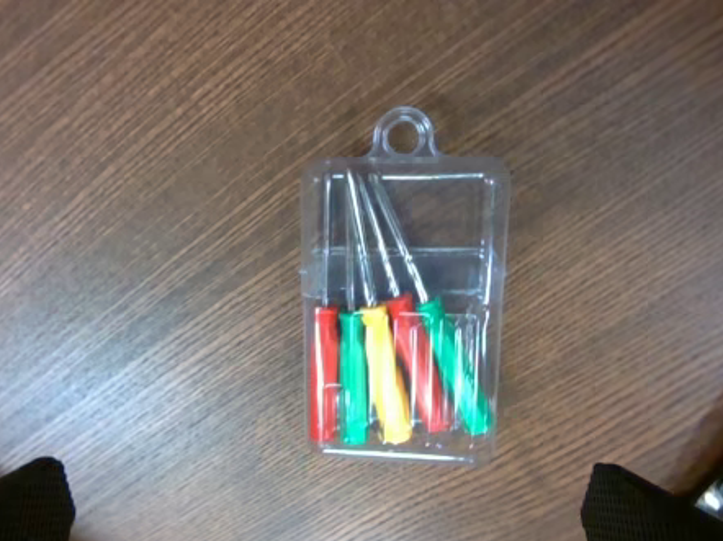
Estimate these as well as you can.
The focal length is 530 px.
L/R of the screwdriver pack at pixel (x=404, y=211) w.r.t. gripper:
right
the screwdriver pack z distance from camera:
20.3 centimeters
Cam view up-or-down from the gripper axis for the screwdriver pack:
up
